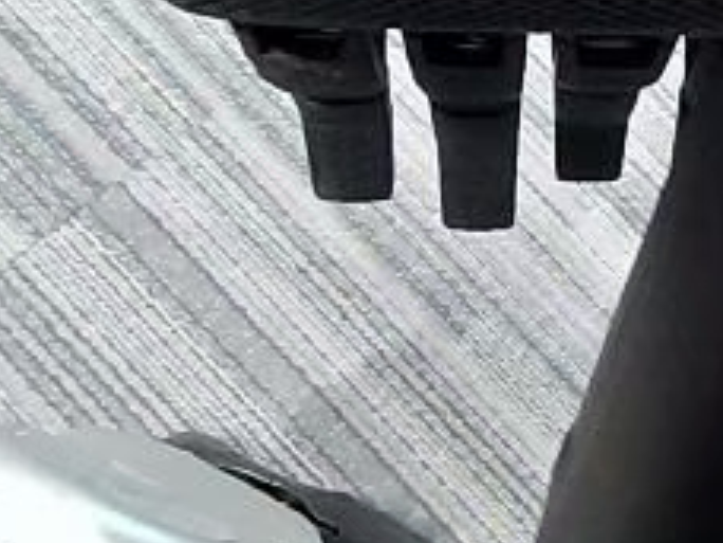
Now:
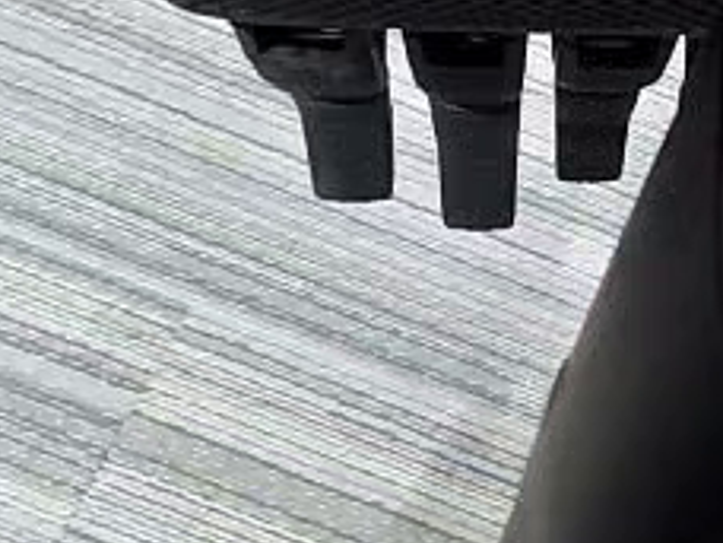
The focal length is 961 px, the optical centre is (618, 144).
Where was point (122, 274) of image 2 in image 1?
[164, 50]
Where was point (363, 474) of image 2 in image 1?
[302, 338]
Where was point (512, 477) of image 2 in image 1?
[437, 405]
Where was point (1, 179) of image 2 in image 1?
out of view
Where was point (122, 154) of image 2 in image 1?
out of view
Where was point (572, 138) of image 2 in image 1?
on the gripper
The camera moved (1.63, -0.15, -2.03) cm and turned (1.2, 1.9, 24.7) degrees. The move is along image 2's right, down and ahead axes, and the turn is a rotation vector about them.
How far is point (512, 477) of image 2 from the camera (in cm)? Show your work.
Match in image 1: (437, 405)
Lens distortion: small
With the camera's turn undone = (437, 405) rotated by (-1.2, -1.9, -24.7) degrees = (535, 487)
Shift in x = 535 - 512 = 23 px
Pixels from centre = 535 - 618 = -83 px
Depth = (focal length * move right - pixels from centre * move ahead) / shift = (961 * 1.63 - (-83) * (-2.03)) / 23 = (1566.43 - 168.49) / 23 = 1397.94 / 23 = 60.8 cm
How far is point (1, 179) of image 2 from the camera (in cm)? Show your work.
Match in image 1: out of view, so can't triangulate
Depth ≈ 61.3 cm
